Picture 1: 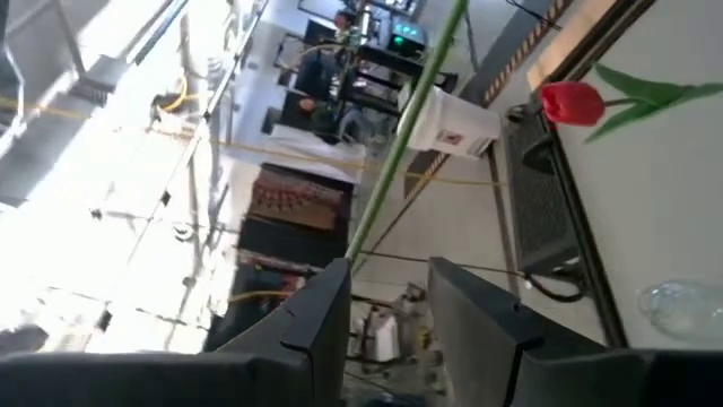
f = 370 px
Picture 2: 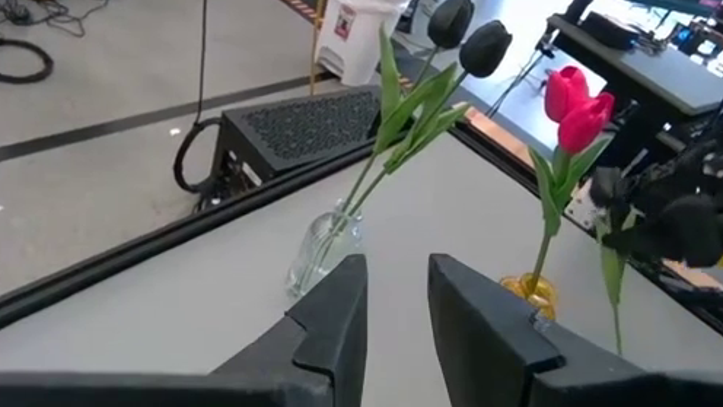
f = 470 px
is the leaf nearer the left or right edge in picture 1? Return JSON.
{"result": "right"}

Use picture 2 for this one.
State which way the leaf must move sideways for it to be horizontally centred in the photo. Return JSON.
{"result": "left"}

